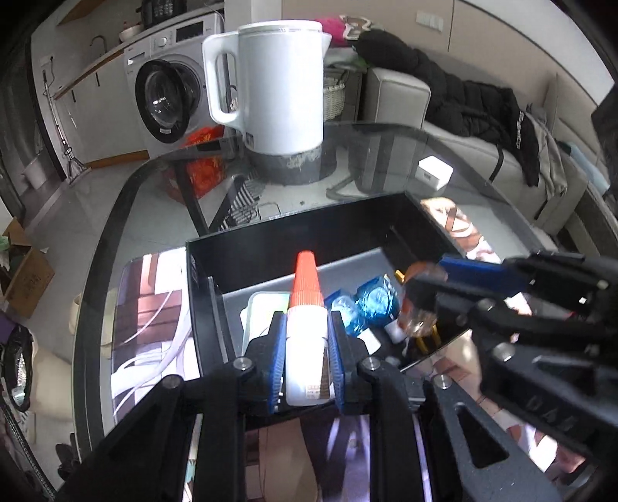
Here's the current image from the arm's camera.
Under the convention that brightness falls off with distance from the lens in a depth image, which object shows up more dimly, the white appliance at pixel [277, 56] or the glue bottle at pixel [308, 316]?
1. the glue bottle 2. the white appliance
2.
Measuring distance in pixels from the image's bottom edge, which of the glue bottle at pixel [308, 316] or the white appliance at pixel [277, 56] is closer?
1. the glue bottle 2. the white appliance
1.
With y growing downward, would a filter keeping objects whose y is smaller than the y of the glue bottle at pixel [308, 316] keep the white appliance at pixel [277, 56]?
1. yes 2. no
1.
